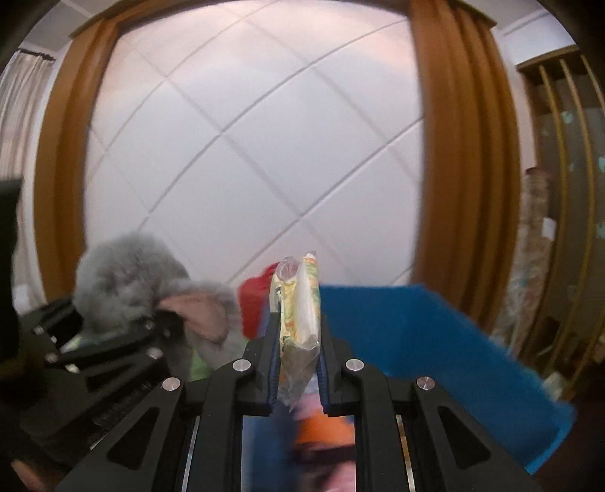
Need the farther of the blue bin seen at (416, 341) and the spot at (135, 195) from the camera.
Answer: spot at (135, 195)
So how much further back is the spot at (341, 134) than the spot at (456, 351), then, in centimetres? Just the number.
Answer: 33.1
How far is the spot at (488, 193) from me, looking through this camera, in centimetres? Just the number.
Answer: 58.1
